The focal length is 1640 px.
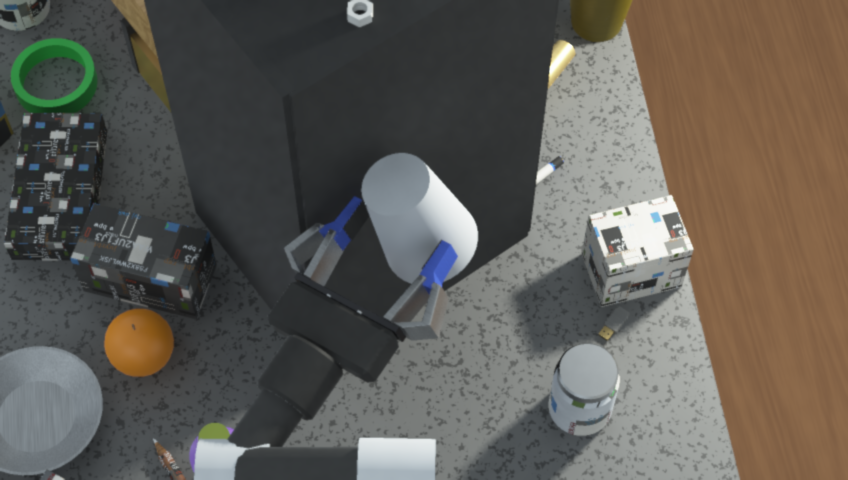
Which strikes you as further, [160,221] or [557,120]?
[557,120]

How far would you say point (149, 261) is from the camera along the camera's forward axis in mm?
1700

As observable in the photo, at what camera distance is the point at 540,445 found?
5.535ft

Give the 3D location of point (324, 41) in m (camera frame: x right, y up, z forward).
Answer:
(-0.079, 0.157, 1.292)

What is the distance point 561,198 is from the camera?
182.7 centimetres

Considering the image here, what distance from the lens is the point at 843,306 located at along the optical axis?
110.37 inches

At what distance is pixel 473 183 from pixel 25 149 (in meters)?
0.532

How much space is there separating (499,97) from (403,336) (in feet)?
0.853

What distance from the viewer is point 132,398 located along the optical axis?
1711 mm

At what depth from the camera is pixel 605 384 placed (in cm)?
161.3

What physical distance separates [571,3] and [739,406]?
1.050 metres

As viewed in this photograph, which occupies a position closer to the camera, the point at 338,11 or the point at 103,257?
the point at 338,11

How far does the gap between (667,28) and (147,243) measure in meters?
1.611

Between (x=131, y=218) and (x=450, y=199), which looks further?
(x=131, y=218)

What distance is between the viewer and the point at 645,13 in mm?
3096

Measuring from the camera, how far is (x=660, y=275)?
1.732m

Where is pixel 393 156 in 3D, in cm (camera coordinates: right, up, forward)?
(-2.6, 7.1, 139.1)
